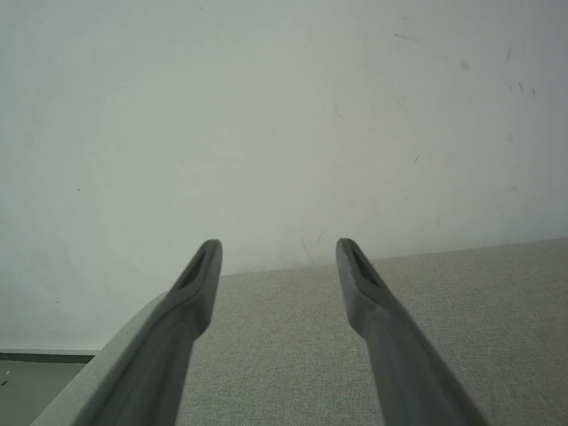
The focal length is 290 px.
Prompt: Can you tell me whether pixel [303, 395] or pixel [431, 209] is closer to the camera?
Response: pixel [303, 395]

Prompt: Please estimate how far pixel [444, 264] lies from pixel [26, 274].
Response: 1025mm

Prompt: Find the distance between pixel [26, 274] and the camera.
Response: 798mm

